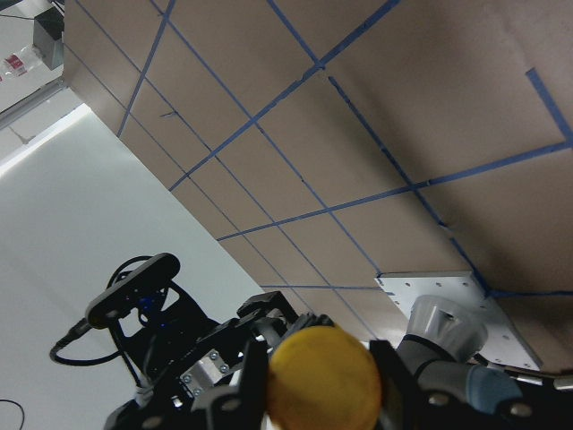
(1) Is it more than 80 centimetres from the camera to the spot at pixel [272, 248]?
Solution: Yes
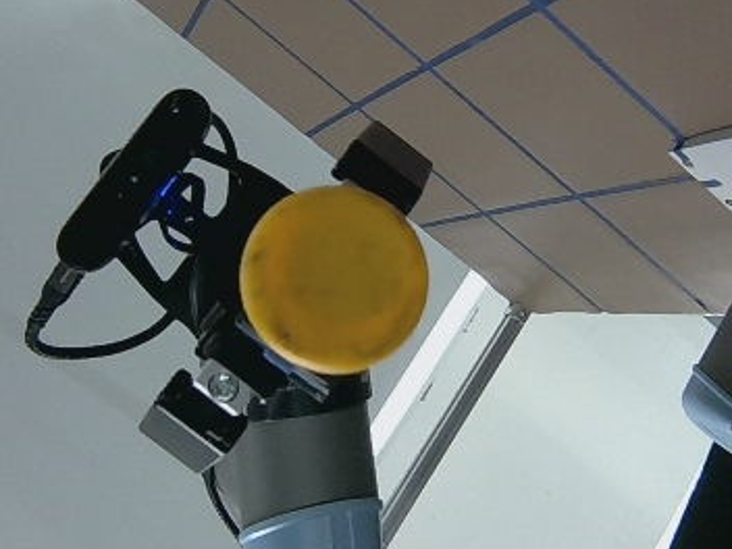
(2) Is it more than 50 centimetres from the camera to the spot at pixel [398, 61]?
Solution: Yes
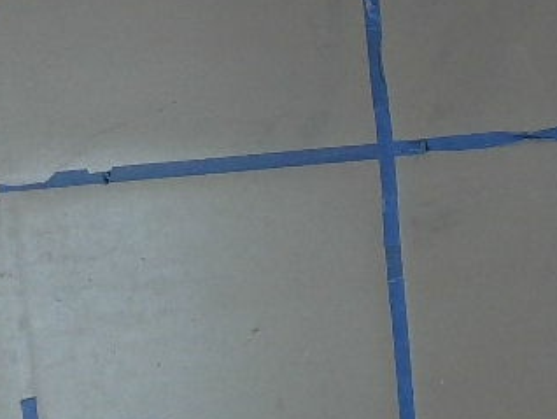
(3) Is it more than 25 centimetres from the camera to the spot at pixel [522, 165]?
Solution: Yes
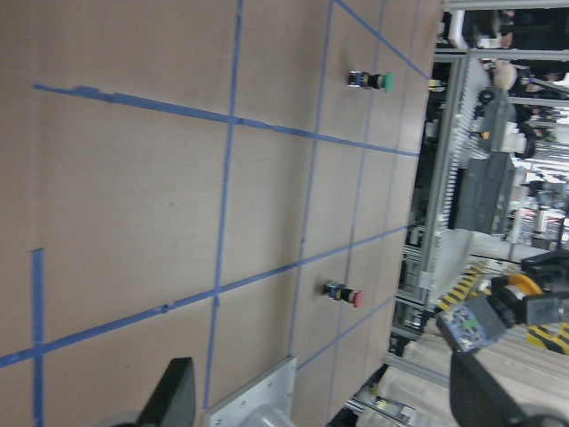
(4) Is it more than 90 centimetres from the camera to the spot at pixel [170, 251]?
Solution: No
